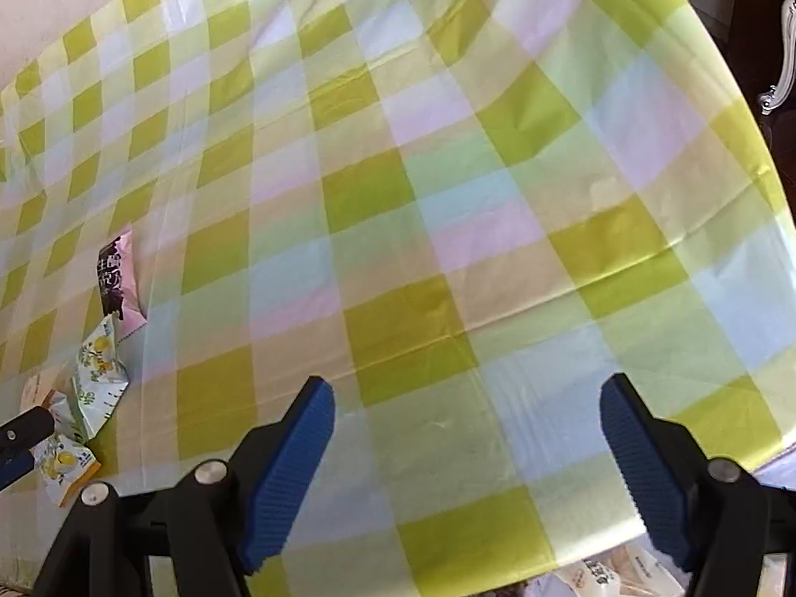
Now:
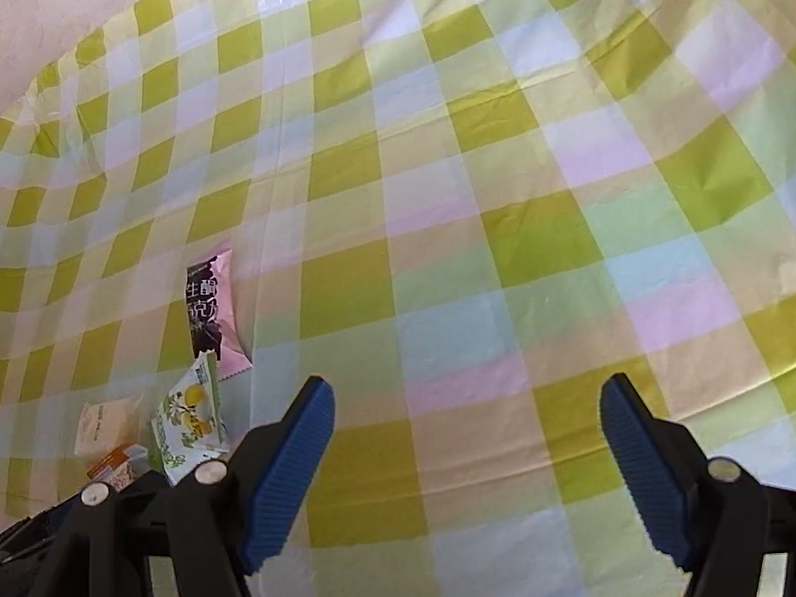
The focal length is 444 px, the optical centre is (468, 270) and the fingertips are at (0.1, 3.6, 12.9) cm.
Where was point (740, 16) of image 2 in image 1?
out of view
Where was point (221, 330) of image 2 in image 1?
[123, 295]
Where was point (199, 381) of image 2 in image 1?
[106, 333]
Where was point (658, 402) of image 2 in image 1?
[452, 315]
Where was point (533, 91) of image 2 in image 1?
[379, 71]
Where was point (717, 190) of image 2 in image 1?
[531, 128]
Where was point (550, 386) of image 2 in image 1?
[358, 307]
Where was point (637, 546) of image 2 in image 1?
[431, 444]
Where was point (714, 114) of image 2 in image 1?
[525, 61]
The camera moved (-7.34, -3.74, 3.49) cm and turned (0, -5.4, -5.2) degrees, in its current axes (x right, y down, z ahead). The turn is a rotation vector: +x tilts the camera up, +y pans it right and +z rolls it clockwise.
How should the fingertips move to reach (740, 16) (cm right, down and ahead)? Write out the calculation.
Same point in image 1: out of view, so can't triangulate
Depth by eye ≈ 19.6 cm
Right of the camera ≈ 16.3 cm
Down from the camera ≈ -15.2 cm
Offset = (right, down, depth) − fingertips = (16.3, -15.2, 19.6) − (0.1, 3.6, 12.9) = (16.2, -18.8, 6.7) cm
Between the fingers? no
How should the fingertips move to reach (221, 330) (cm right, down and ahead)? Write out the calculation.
Same point in image 1: (123, 295)
Lens distortion: too large to triangulate
Depth by eye ≈ 22.2 cm
Right of the camera ≈ -14.0 cm
Down from the camera ≈ 3.4 cm
Offset = (right, down, depth) − fingertips = (-14.0, 3.4, 22.2) − (0.1, 3.6, 12.9) = (-14.1, -0.2, 9.3) cm
Between the fingers? no
